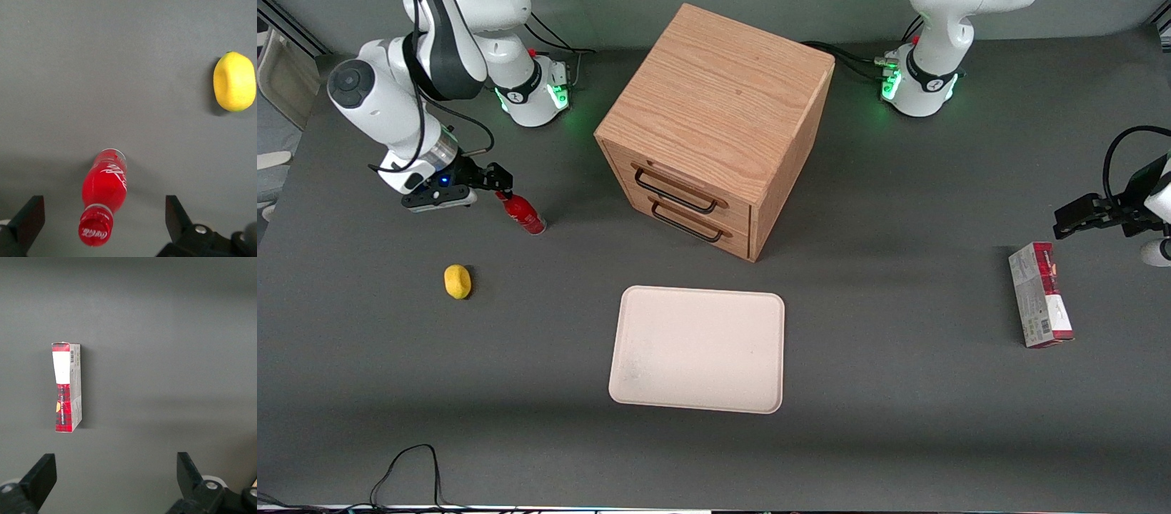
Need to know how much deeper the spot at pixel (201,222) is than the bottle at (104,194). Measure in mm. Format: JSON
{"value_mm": 166}
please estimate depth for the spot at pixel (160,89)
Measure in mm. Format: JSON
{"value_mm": 332}
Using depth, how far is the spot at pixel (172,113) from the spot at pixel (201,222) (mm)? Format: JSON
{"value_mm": 197}
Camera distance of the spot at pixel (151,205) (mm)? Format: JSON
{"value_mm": 355}
